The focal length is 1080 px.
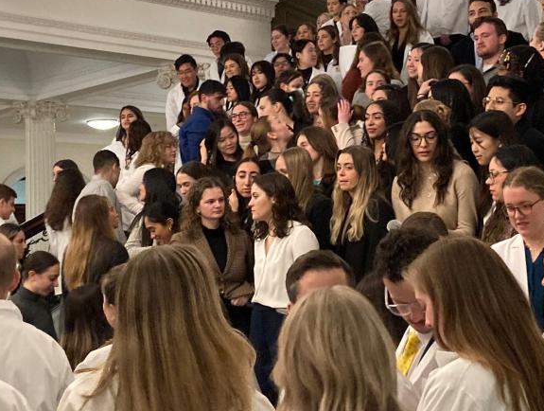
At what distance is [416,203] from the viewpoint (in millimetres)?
5549

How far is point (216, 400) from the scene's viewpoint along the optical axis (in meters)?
2.43

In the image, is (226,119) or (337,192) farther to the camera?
(226,119)

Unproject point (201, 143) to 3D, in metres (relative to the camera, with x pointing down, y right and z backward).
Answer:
(-0.47, -0.53, -8.19)

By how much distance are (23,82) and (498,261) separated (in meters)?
15.3

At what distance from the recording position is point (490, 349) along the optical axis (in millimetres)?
2402

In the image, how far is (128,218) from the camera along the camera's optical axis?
28.0ft

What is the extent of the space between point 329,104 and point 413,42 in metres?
0.98

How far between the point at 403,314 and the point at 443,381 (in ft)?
3.19

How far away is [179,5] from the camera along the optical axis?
14051 millimetres

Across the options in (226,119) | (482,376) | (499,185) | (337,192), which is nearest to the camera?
(482,376)

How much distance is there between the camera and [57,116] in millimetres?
17260

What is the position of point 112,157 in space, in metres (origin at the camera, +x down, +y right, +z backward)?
(-0.36, -1.21, -8.13)

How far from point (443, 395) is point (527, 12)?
650 cm

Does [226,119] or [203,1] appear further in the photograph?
[203,1]

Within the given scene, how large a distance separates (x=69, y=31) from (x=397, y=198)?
7.87m

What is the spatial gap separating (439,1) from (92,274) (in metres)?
4.39

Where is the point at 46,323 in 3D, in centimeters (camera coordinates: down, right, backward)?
(56, -107, -508)

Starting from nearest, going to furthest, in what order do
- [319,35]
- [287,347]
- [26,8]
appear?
[287,347]
[319,35]
[26,8]

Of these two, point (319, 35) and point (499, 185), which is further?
point (319, 35)

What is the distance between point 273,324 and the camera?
5565 mm

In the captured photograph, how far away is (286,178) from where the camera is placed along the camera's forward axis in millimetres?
5705

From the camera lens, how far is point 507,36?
23.4 ft
